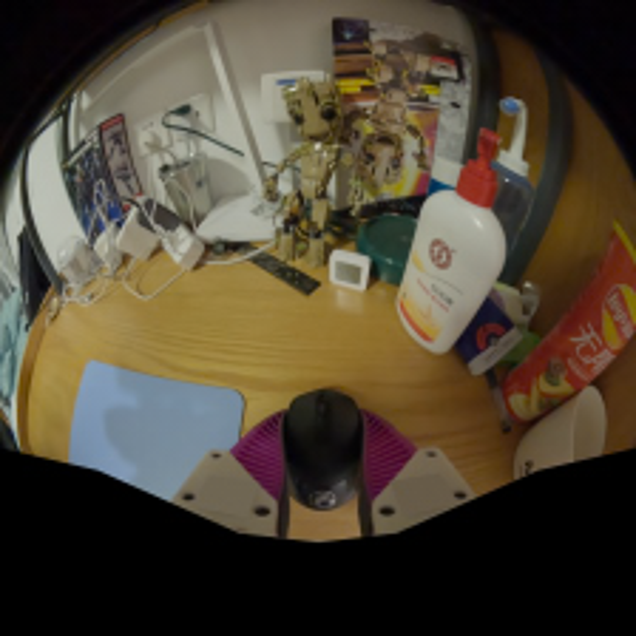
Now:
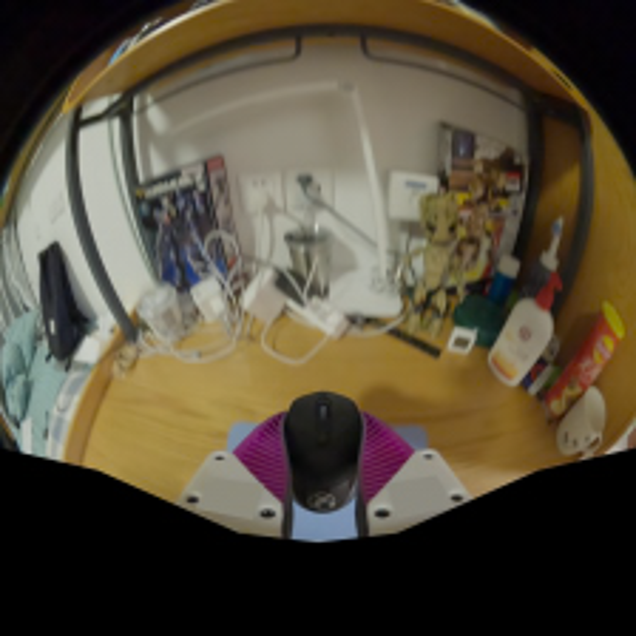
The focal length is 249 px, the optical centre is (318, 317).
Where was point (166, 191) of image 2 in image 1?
[77, 158]
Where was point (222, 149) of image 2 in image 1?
[123, 107]
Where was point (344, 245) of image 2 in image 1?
[233, 167]
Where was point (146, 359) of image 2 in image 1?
[64, 308]
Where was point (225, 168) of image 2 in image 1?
[124, 123]
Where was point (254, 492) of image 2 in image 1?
on the gripper
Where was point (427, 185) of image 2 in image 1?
[308, 80]
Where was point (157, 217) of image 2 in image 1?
[74, 181]
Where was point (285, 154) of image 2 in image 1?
[168, 94]
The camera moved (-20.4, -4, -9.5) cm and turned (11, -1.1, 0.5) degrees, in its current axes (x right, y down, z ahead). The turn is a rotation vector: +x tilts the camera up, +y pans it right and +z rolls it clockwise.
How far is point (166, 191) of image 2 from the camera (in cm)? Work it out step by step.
Same point in image 1: (77, 158)
Lens distortion: too large to triangulate
Estimated depth ~ 35.8 cm
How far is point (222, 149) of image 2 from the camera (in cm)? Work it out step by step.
Same point in image 1: (123, 107)
Lens distortion: too large to triangulate
Estimated depth ~ 37.9 cm
